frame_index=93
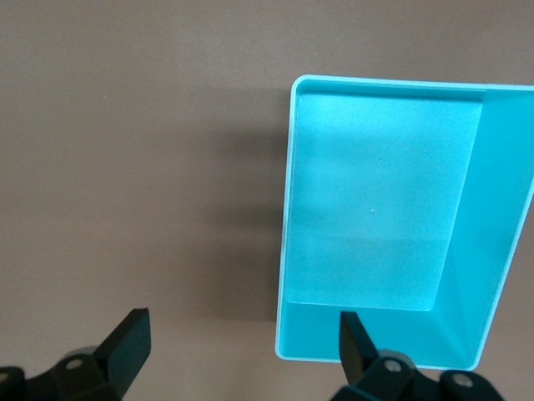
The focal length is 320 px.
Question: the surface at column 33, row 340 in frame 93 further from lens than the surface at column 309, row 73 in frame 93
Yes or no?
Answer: Yes

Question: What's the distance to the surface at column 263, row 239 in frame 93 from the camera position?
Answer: Around 44.4 cm

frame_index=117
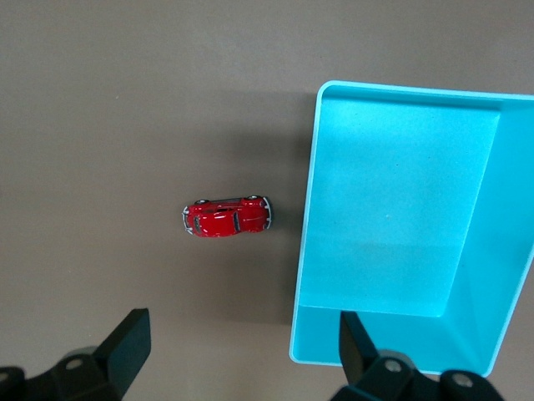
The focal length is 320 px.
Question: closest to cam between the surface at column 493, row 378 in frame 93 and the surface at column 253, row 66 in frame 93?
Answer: The surface at column 253, row 66 in frame 93

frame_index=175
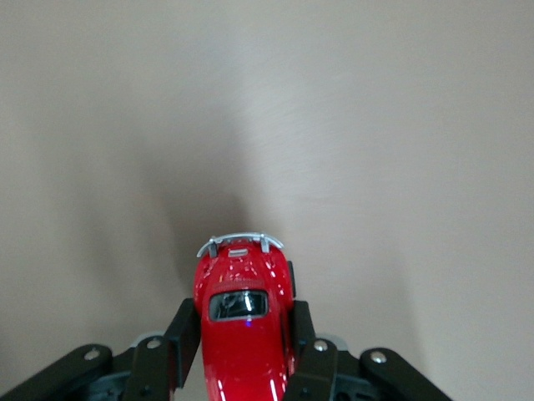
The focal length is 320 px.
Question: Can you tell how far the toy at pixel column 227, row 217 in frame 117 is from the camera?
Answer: Around 40.0 cm

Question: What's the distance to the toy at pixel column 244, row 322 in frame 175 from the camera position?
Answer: Around 12.7 cm

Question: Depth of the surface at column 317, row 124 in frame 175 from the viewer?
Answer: Around 20.0 cm

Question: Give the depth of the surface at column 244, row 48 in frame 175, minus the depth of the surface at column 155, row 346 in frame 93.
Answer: -31.8 cm

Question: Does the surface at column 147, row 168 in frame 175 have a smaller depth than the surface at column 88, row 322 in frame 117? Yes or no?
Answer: Yes

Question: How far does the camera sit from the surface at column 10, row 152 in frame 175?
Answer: Around 18.4 cm

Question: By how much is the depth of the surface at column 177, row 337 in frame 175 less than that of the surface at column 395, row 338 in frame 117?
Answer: 30.4 cm

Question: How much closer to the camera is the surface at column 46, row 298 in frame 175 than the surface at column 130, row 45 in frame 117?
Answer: 18.0 cm

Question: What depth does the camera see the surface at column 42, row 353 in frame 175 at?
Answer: Around 19.9 cm

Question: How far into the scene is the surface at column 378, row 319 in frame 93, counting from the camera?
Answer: Around 45.0 cm

